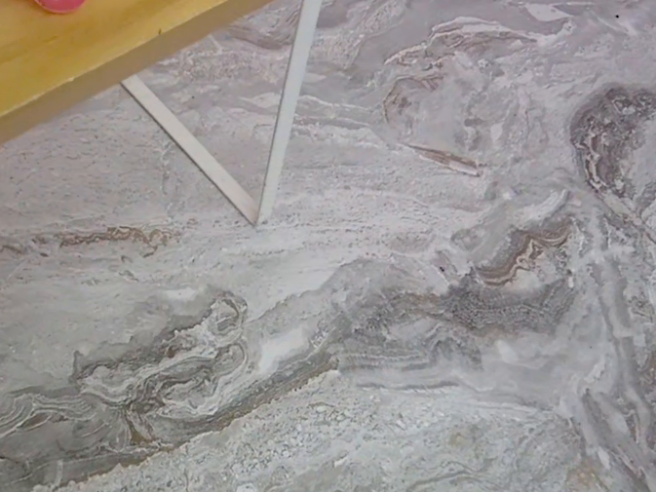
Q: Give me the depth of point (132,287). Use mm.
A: 369
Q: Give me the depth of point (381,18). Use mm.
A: 552
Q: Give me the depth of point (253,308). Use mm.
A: 380
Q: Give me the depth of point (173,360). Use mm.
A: 349
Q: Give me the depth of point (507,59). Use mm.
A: 556
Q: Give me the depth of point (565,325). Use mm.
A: 424
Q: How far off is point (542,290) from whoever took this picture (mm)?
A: 436
